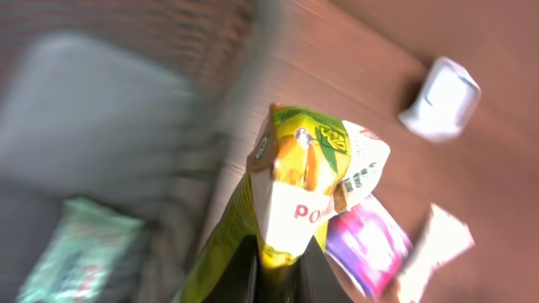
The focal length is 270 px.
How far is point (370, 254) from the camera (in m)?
0.453
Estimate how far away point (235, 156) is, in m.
0.461
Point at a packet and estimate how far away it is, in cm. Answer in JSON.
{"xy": [304, 182], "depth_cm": 6.8}
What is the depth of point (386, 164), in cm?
55.6
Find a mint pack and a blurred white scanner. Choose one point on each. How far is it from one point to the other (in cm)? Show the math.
Mint pack: pixel (80, 252), depth ≈ 35.0 cm
Blurred white scanner: pixel (439, 99), depth ≈ 52.7 cm
Gap across the image ≈ 61.8 cm
Depth gap = 52.7 − 35.0 = 17.7 cm
Straight-line distance = √(gap across the image² + depth gap²) = √(61.8² + 17.7²) = 64.3 cm
